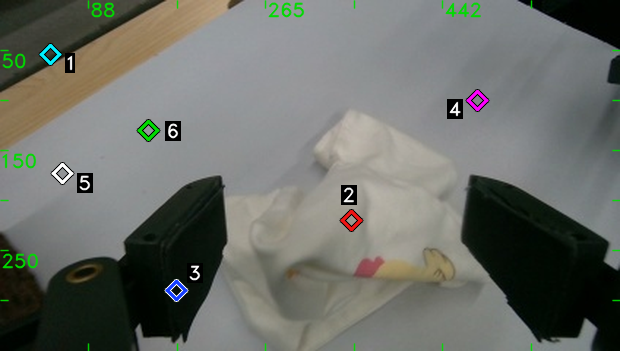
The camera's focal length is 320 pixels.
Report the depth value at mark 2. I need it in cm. 18.9
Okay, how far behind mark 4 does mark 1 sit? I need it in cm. 77.4
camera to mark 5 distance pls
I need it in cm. 28.6
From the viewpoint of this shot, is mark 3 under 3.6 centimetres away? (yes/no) No.
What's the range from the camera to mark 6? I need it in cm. 30.9
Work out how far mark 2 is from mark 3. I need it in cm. 13.4
